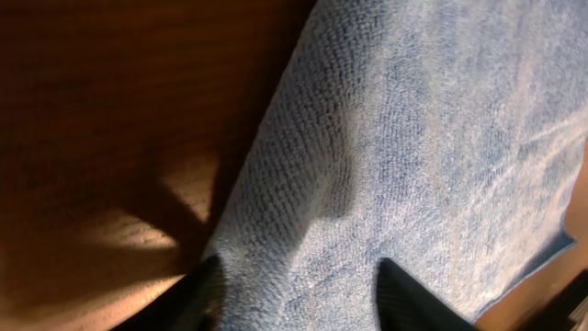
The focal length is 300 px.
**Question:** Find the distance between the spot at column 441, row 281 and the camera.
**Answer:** Maybe 181 mm.

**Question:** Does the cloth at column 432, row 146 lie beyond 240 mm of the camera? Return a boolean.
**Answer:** false

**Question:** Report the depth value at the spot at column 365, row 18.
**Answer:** About 94 mm.

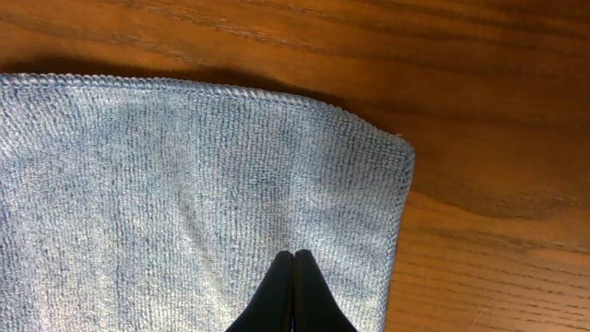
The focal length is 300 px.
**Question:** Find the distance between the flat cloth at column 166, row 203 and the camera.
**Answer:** Maybe 129 mm.

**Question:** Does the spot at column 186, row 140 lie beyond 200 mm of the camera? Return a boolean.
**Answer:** false

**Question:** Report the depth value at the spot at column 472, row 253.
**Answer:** About 126 mm.

